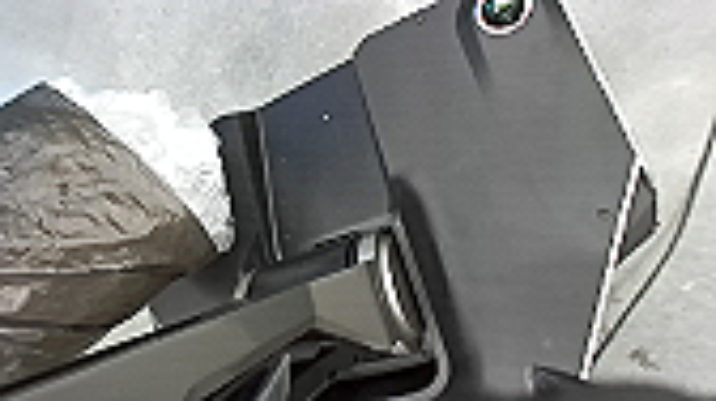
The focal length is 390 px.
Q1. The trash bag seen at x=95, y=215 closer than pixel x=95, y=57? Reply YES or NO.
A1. YES

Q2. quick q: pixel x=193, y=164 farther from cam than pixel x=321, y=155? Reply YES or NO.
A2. NO

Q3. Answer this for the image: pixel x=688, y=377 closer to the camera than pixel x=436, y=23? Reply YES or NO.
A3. NO

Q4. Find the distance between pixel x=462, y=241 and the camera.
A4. 15.4 inches.

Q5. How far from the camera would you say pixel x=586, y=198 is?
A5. Somewhere near 14.0 inches.

